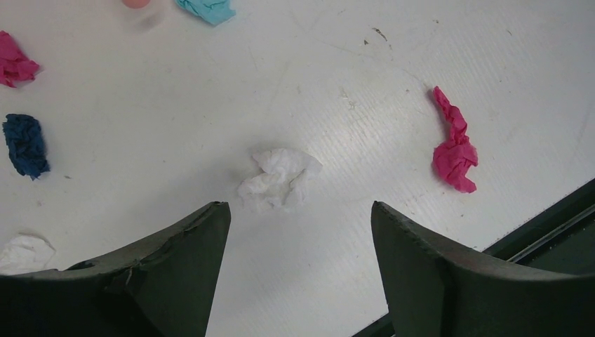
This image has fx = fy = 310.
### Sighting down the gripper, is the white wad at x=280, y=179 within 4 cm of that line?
no

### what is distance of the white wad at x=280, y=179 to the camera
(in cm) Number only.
28.4

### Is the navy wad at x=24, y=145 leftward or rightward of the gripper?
left

